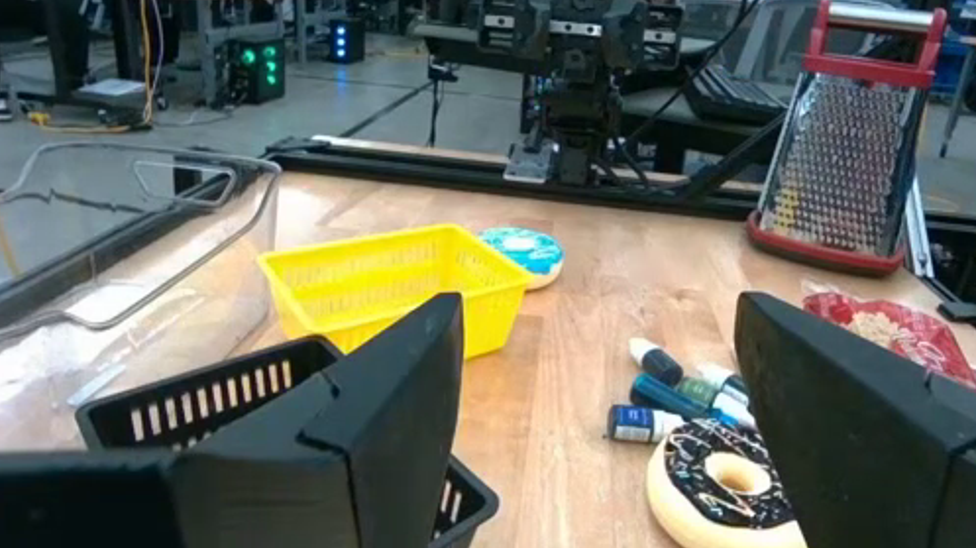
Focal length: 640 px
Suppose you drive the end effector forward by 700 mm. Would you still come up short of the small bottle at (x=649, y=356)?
nope
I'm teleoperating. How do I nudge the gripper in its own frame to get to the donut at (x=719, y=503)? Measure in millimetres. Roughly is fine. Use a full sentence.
In the end effector's own frame, reaching the donut at (x=719, y=503) takes a move of 73 mm to the right, 176 mm down and 133 mm forward.
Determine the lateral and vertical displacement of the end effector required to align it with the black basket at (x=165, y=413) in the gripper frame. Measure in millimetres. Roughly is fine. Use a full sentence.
To line the gripper up with the black basket at (x=165, y=413) in its own frame, it should move 183 mm to the left and 134 mm down.
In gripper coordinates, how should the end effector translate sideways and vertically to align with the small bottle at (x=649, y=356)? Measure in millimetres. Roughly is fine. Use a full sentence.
In the gripper's own frame, pointing the fingers straight at the small bottle at (x=649, y=356) calls for a shift of 62 mm to the right and 185 mm down.
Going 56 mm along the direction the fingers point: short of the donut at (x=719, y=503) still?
yep
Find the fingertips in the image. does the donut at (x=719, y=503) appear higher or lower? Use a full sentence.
In the image, the donut at (x=719, y=503) appears lower than the fingertips.
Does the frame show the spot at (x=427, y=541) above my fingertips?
Nope.
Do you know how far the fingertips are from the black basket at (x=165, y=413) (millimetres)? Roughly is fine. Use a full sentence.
The black basket lies roughly 268 mm from the fingertips.
